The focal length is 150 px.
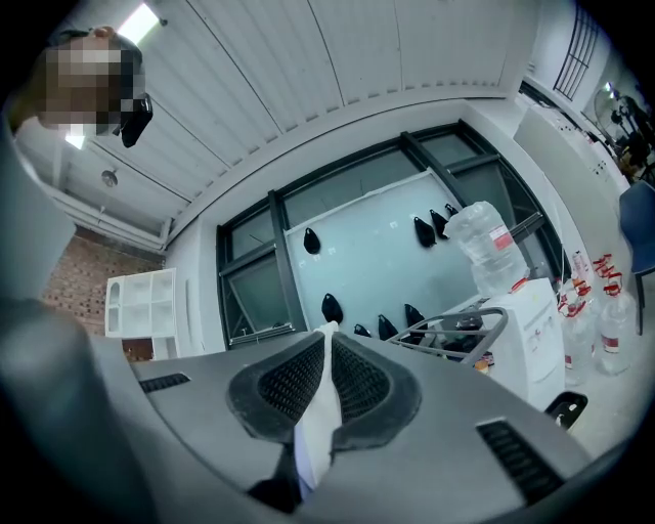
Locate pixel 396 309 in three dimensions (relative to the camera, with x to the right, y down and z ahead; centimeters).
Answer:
(50.5, 41.5, 105.3)

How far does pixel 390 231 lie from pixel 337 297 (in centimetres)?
69.1

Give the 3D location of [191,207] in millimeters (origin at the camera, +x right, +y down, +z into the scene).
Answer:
(-1819, -616, 1638)

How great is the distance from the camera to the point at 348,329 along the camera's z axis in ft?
3.672

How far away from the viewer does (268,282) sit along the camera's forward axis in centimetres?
154.3

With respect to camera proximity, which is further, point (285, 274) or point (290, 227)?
point (290, 227)

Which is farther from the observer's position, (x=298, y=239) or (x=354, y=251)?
(x=298, y=239)

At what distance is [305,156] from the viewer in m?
1.429

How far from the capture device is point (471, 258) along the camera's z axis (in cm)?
61.0

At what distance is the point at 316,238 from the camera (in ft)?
4.571

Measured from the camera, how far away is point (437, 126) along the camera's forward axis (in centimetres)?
131.9

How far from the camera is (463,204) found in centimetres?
100.9

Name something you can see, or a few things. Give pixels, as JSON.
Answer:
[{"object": "cloth", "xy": [319, 416]}]

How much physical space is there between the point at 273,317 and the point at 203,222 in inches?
57.55

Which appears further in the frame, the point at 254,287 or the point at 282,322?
the point at 254,287

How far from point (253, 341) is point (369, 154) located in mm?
2257

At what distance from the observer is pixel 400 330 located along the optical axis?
0.999 metres

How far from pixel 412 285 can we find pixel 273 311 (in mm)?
1303
